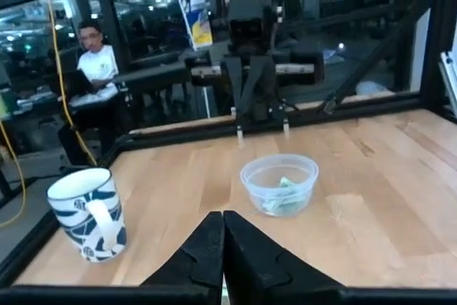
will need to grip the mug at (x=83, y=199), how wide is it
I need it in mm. 75 mm
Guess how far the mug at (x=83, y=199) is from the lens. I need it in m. 0.359 m
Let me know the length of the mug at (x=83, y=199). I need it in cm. 12.3 cm
